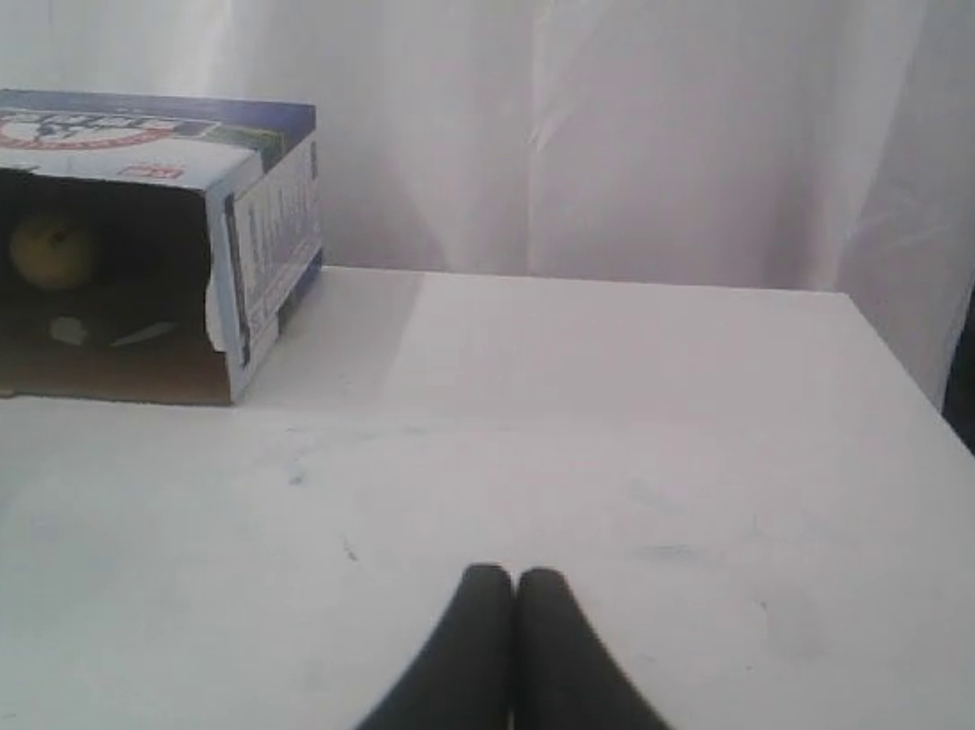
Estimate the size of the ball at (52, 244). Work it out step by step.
Actual span: about 5.8 cm
Edges: (52, 213), (52, 291)
Span in the image = 291 - 213 = 78 px
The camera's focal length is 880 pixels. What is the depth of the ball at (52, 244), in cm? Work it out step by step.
Distance from the camera = focal length * actual span / span in the image = 880 * 5.8 / 78 = 65.4 cm
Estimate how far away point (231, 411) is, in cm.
53.4
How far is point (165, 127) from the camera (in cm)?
58.4
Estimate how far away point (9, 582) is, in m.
0.394
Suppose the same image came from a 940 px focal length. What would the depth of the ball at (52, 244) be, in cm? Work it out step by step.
Distance from the camera = focal length * actual span / span in the image = 940 * 5.8 / 78 = 69.9 cm
